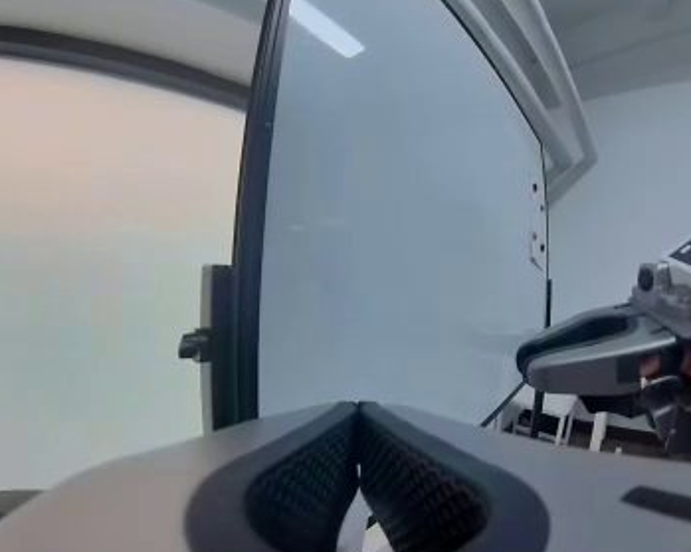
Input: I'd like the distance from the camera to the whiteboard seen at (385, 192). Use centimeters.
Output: 32.9 centimeters
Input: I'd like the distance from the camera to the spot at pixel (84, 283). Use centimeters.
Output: 66.2 centimeters
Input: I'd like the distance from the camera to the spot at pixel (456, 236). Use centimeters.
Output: 45.6 centimeters
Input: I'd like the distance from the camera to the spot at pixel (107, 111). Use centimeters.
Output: 66.0 centimeters
